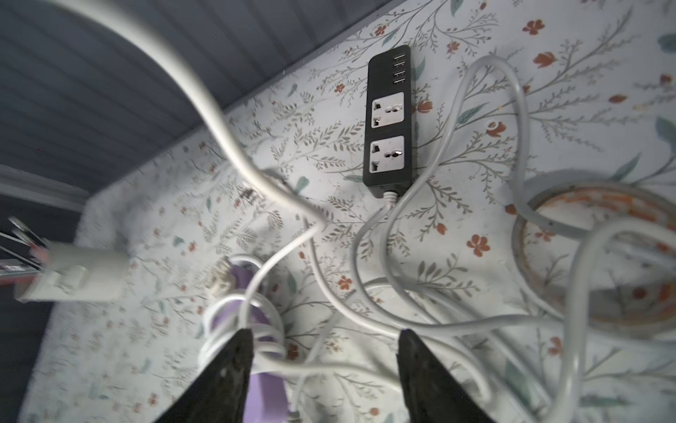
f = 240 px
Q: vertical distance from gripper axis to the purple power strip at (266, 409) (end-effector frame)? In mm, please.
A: Down by 121 mm
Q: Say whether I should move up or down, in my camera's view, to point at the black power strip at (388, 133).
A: Up
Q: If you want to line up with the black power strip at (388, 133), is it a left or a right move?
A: Right
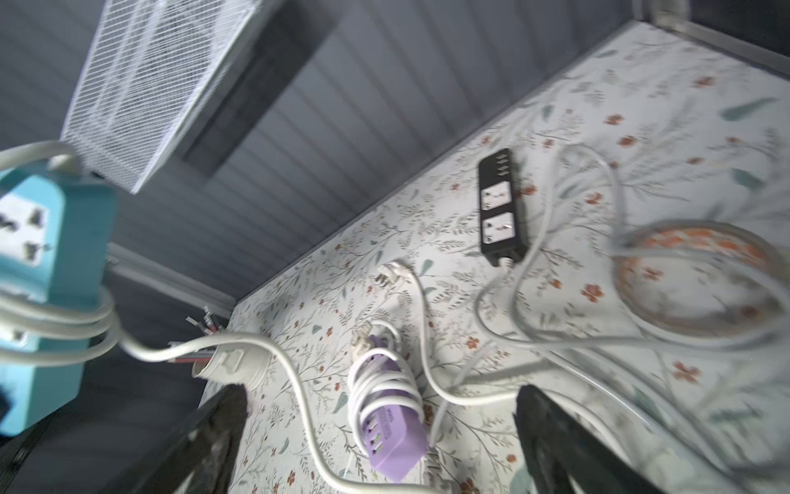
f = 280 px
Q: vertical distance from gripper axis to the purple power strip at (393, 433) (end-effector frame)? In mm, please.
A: Down by 172 mm
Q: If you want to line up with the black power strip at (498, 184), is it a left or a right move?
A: Right
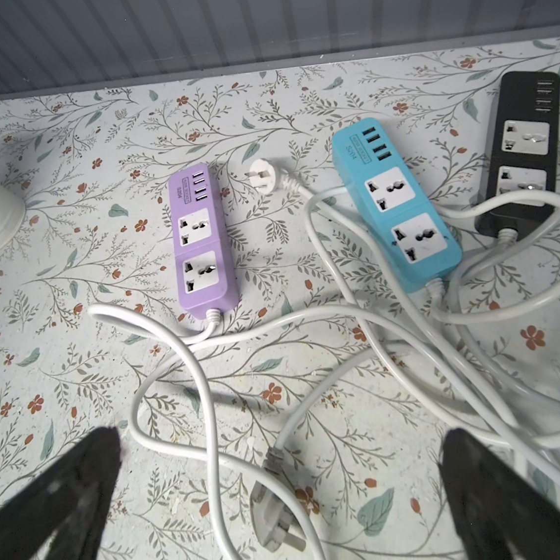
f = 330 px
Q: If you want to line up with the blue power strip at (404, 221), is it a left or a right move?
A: Right
